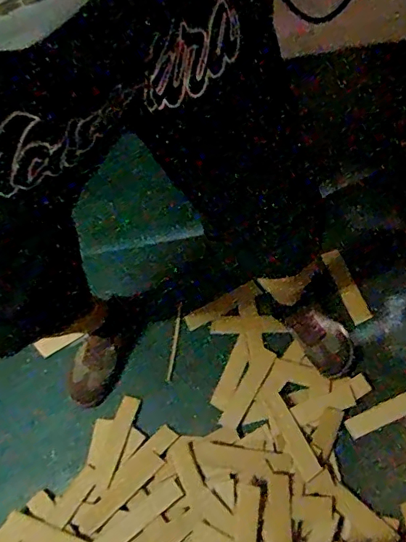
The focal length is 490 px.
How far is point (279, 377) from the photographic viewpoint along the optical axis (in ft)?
3.235

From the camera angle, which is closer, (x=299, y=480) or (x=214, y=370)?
(x=299, y=480)

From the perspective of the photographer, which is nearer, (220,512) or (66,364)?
(220,512)

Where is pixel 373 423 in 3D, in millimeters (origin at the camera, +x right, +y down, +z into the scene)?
(335, 303, 908)

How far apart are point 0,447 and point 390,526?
76.8cm

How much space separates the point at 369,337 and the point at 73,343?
0.612 m

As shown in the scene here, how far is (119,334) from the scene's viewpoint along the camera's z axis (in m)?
1.073

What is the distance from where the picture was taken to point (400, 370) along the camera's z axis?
3.004 feet

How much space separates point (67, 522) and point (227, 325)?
475 millimetres

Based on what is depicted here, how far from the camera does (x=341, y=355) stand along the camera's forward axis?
0.963 metres

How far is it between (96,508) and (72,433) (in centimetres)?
15.3

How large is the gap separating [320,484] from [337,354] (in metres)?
0.249

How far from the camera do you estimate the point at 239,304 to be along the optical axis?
3.450ft

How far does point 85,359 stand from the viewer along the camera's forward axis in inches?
41.95

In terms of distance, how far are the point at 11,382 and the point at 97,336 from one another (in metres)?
0.183

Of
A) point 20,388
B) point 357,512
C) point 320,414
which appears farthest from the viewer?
point 20,388

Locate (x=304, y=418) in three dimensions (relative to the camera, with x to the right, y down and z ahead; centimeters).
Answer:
(20.4, 29.7, 94.4)

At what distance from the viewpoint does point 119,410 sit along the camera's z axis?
1037mm

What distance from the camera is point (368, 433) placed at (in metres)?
0.906

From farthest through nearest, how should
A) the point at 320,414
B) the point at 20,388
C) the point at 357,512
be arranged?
the point at 20,388 > the point at 320,414 > the point at 357,512

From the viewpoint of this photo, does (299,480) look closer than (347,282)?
Yes

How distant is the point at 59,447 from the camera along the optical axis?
40.65 inches

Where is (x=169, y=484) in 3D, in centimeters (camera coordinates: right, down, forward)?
(-5.8, 41.1, 95.1)
